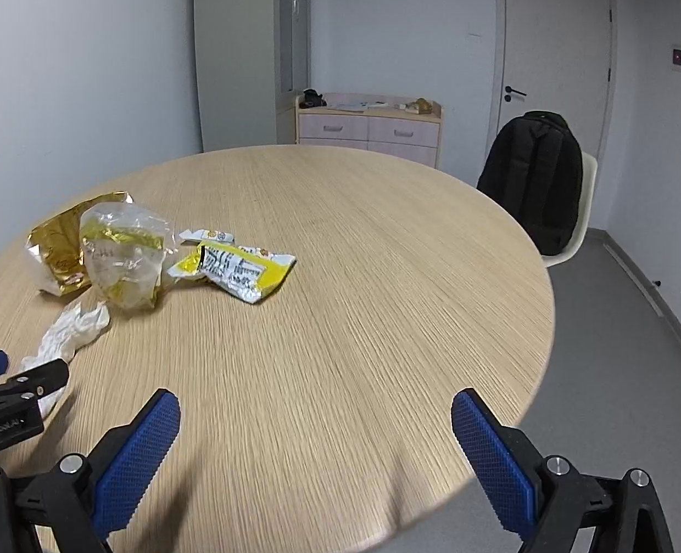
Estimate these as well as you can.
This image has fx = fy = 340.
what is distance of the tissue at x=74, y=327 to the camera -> about 7.6 inches
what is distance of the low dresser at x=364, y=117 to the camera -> about 65.7 inches
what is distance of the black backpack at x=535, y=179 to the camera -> about 34.4 inches
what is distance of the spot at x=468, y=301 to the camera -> about 10.6 inches
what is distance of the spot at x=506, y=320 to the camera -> about 9.9 inches
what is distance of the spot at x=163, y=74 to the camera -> about 43.3 inches
